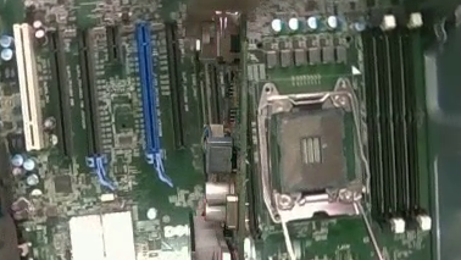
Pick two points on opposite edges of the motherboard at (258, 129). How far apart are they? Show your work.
Actual size ≈ 30.4 cm
Edges: (10, 150), (424, 116)
Size in the image = sqrt((424 - 10)^2 + (150 - 116)^2) = 415 px
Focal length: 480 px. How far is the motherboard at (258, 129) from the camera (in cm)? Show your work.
Distance from the camera = focal length * actual size / size in the image = 480 * 30.4 / 415 = 35.2 cm
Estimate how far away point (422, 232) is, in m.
0.37
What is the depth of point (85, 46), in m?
0.33
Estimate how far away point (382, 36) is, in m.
0.35
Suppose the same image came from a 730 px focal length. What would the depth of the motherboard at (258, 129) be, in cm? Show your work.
Distance from the camera = focal length * actual size / size in the image = 730 * 30.4 / 415 = 53.5 cm
